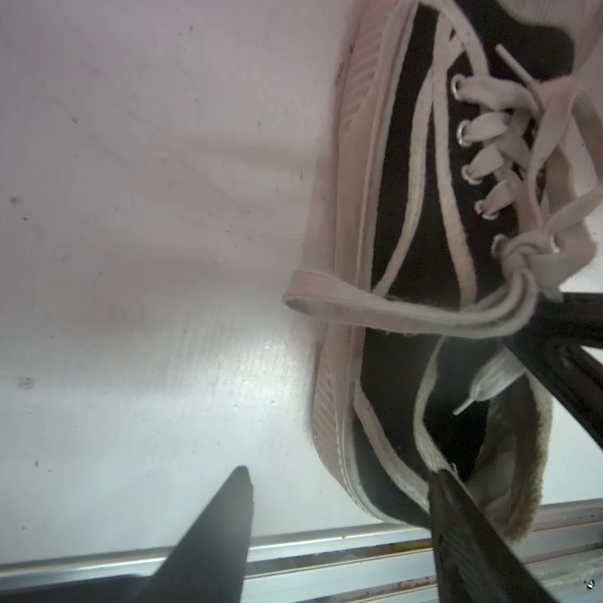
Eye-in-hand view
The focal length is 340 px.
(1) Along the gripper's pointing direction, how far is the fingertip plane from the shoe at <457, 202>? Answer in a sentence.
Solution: The approach-axis offset between the TCP and the shoe at <457, 202> is 0.062 m.
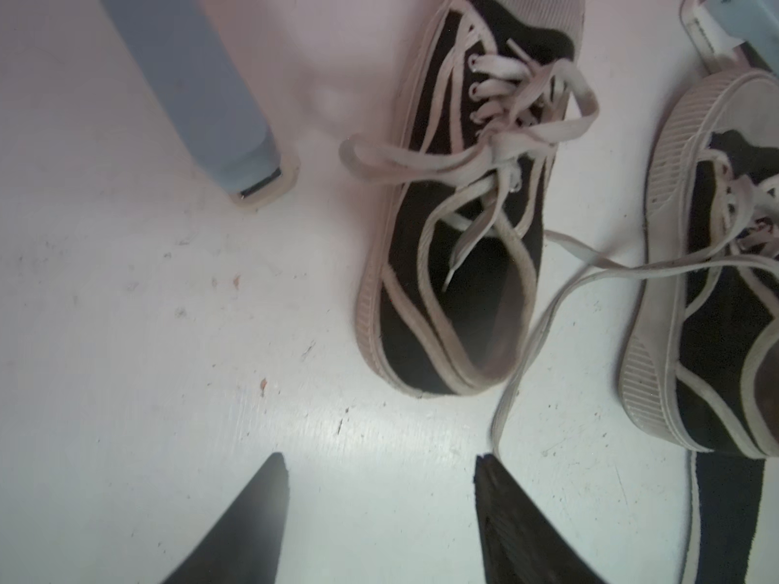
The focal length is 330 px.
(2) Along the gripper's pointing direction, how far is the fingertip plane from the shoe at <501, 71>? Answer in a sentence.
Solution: The approach-axis offset between the TCP and the shoe at <501, 71> is 0.134 m.
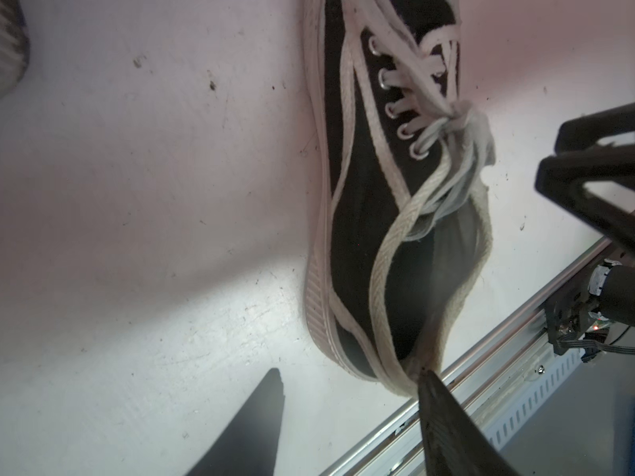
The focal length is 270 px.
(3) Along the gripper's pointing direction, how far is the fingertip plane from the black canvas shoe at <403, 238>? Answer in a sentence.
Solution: The approach-axis offset between the TCP and the black canvas shoe at <403, 238> is 0.047 m.
